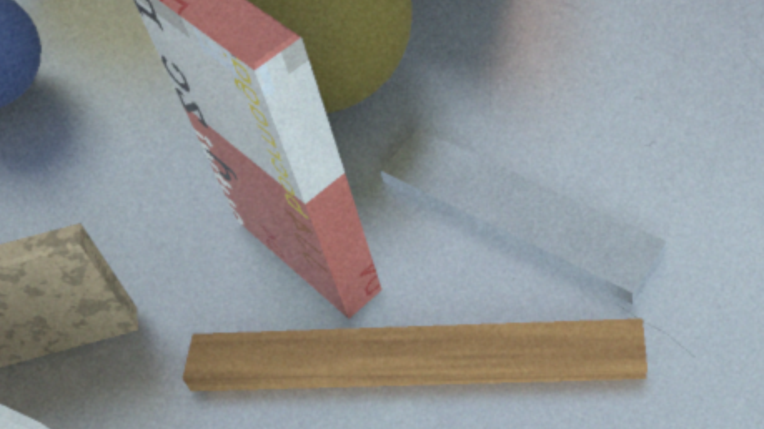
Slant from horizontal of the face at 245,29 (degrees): 0 degrees
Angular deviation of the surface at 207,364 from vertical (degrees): 90 degrees
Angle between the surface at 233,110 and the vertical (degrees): 0 degrees
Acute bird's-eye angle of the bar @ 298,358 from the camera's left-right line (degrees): 5 degrees
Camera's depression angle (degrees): 51 degrees
